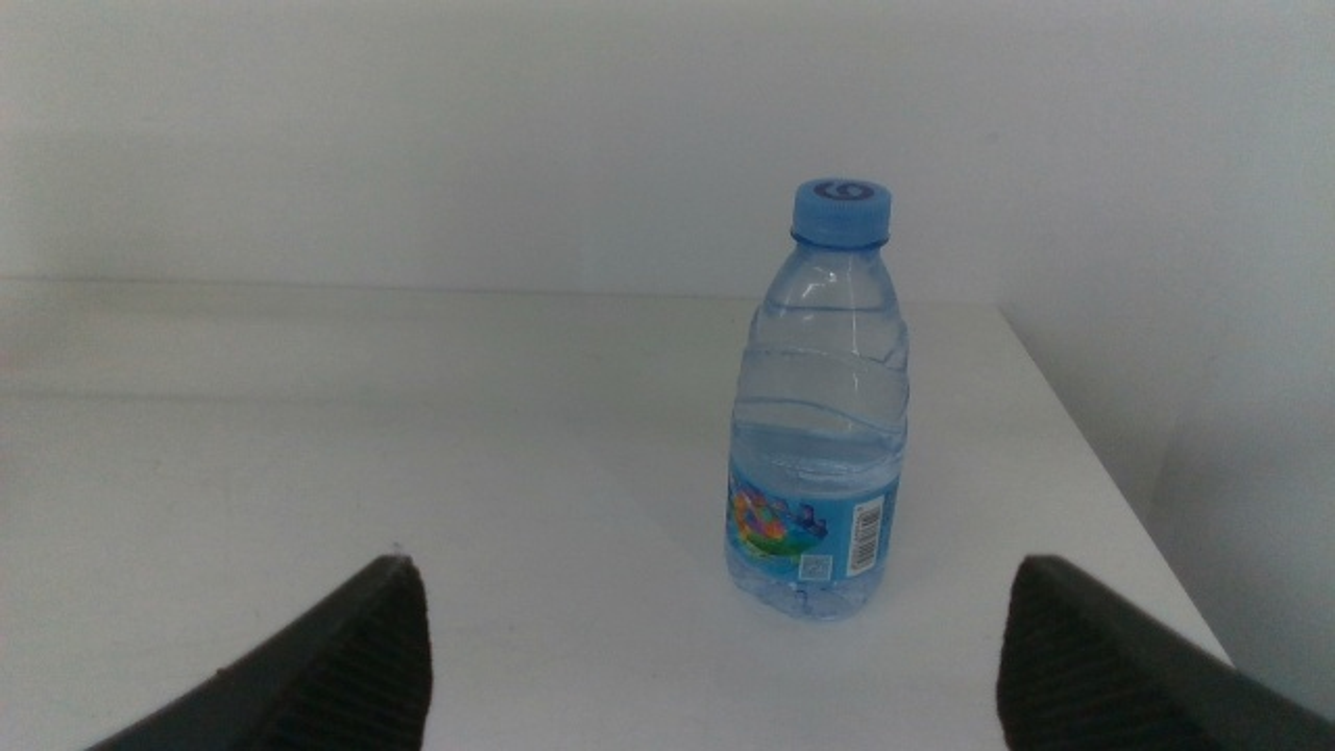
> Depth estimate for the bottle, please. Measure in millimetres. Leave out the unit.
325
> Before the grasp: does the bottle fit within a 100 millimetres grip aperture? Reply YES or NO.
YES
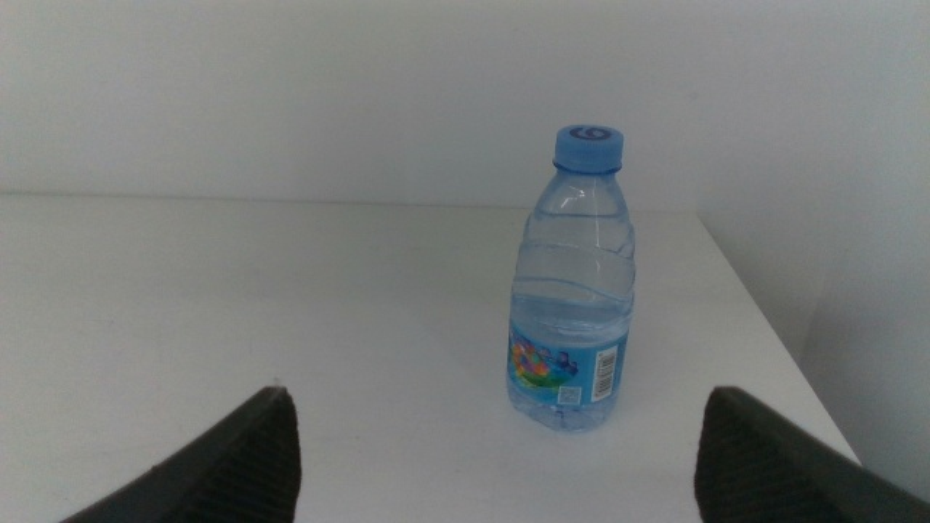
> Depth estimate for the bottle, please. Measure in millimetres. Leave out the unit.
324
